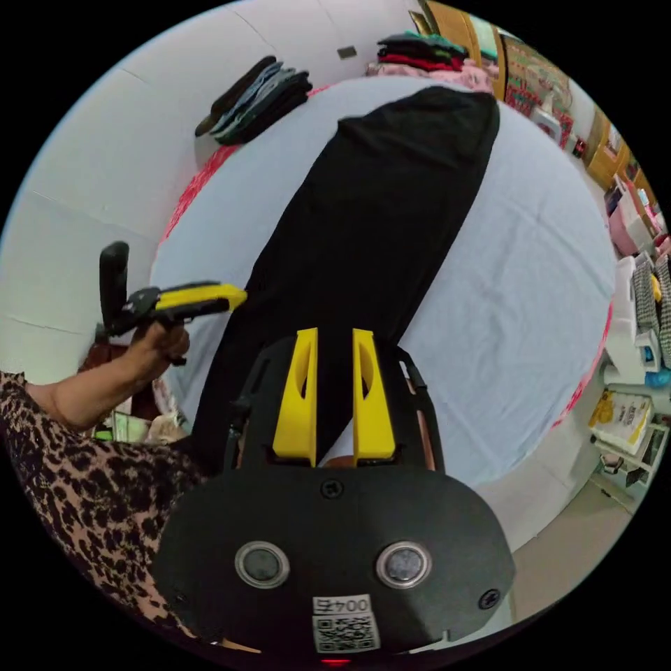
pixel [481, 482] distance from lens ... 0.168 m
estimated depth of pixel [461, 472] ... 0.184 m
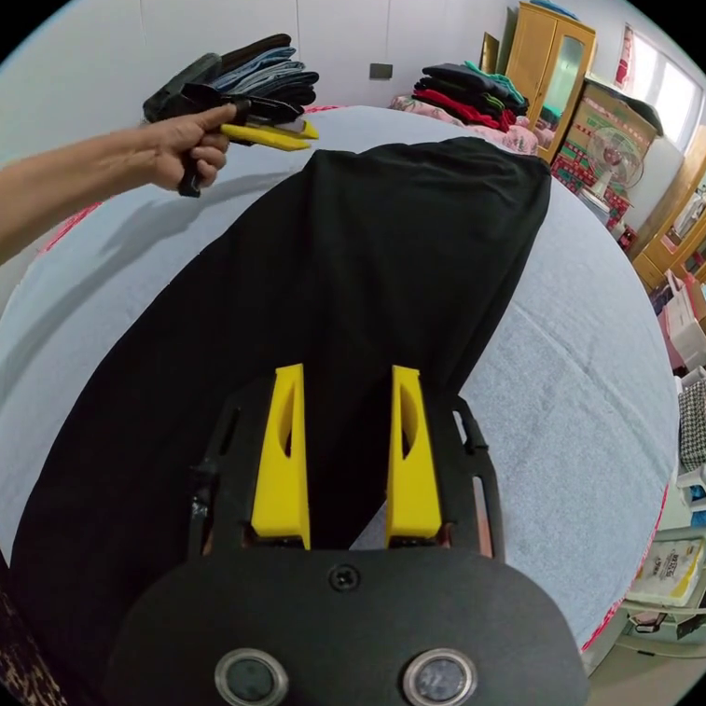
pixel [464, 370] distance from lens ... 0.193 m
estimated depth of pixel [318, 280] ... 0.224 m
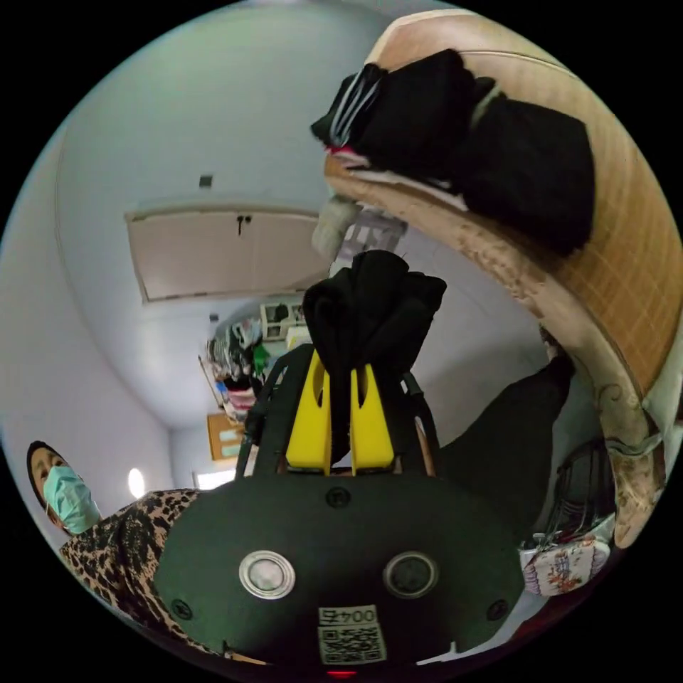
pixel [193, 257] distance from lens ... 1.596 m
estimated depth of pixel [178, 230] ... 1.336 m
